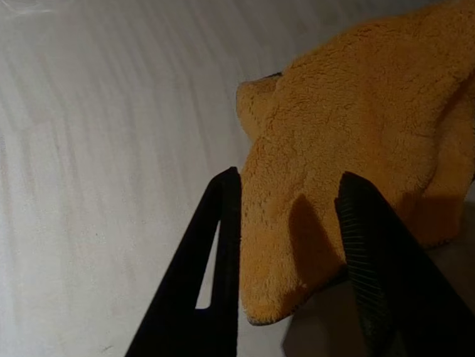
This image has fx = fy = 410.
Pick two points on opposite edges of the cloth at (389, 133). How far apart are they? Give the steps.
True size ≈ 12.7 cm
Edges: (342, 32), (441, 243)
Size in the image = √((441 - 342)² + (243 - 32)²) = 233 px
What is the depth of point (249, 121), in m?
0.24
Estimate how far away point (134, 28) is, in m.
0.27
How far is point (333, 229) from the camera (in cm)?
20.1
